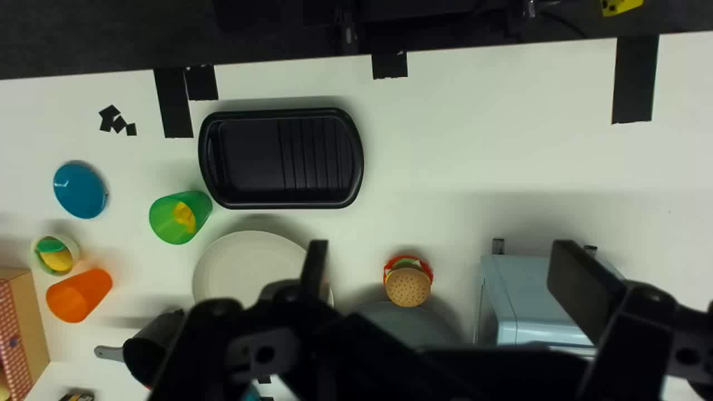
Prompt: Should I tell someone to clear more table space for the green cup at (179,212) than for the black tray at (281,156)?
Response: No.

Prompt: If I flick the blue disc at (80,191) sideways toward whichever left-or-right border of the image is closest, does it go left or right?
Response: Left.

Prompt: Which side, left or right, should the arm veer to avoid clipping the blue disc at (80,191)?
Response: Right.

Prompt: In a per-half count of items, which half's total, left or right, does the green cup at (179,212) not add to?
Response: Right.

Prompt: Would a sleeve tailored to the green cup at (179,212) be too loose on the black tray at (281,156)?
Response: No.

